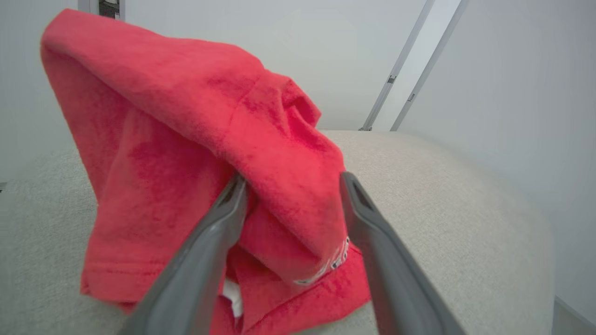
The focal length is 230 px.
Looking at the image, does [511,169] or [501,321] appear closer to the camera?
[501,321]

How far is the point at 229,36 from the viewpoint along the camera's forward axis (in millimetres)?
579

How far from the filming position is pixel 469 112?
0.75 m

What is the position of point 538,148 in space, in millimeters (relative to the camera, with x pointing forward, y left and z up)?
(599, -675, 51)

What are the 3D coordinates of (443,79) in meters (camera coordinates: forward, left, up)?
(0.798, -0.531, 0.313)

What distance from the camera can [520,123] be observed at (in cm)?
63.3

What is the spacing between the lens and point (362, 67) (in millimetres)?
936

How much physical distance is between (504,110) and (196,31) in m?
0.90

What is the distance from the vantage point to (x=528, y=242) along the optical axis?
1.295 ft

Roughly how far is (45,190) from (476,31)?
1068 millimetres

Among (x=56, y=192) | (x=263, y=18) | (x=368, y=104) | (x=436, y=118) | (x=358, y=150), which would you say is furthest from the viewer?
(x=368, y=104)

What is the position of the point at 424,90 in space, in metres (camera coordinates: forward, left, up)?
(0.880, -0.507, 0.298)

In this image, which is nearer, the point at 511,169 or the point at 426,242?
the point at 426,242

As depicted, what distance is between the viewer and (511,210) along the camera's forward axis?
18.96 inches

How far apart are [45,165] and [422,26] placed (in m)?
1.14

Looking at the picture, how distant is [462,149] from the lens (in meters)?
0.76

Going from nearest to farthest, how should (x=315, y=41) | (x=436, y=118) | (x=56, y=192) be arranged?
(x=56, y=192) < (x=315, y=41) < (x=436, y=118)

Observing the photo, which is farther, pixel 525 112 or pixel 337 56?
pixel 337 56

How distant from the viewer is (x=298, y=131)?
0.433 feet

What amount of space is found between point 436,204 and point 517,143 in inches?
19.25

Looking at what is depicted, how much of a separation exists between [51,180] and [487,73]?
1.04 metres

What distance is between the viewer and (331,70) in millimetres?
847

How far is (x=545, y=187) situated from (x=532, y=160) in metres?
0.08
